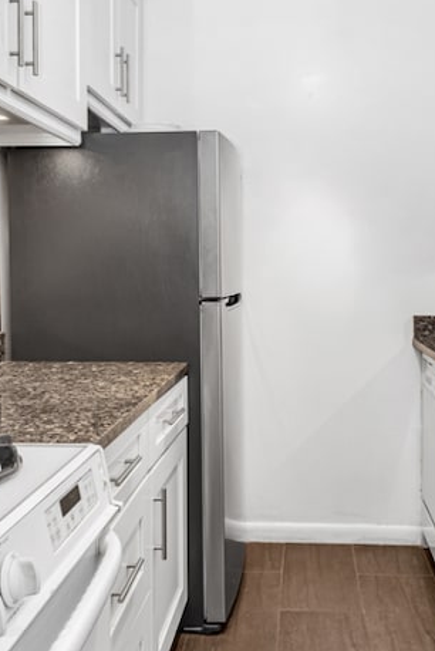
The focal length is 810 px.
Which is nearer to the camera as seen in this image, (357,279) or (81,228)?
(81,228)

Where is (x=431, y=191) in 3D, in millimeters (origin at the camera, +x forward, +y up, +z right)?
(3319, 564, 895)

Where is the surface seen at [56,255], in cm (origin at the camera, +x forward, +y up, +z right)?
(262, 23, -52)

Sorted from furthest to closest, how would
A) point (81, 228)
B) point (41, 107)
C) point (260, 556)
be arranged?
point (260, 556) → point (81, 228) → point (41, 107)

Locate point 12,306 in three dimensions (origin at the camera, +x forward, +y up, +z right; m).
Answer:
(2.68, 0.07, -0.67)

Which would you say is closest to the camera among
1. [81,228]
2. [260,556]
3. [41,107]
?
[41,107]

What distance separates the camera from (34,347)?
2647mm

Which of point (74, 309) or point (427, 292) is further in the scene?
point (427, 292)

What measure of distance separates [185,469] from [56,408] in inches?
33.4

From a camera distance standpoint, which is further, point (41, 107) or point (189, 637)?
point (189, 637)

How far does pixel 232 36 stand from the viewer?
3361mm

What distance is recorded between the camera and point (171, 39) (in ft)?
11.1

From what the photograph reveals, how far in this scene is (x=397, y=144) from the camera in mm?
3320

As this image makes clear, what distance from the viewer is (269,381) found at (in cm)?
342

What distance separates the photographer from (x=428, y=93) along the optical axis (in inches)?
130

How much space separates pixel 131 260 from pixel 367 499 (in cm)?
155

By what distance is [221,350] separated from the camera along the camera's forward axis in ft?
8.50

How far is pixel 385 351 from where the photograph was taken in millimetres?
3374

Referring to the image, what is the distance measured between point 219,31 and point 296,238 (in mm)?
931

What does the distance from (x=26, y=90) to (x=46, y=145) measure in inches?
22.7

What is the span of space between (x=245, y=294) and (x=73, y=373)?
1.21m

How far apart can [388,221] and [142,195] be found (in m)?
1.23

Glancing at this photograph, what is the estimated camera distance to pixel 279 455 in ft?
11.3
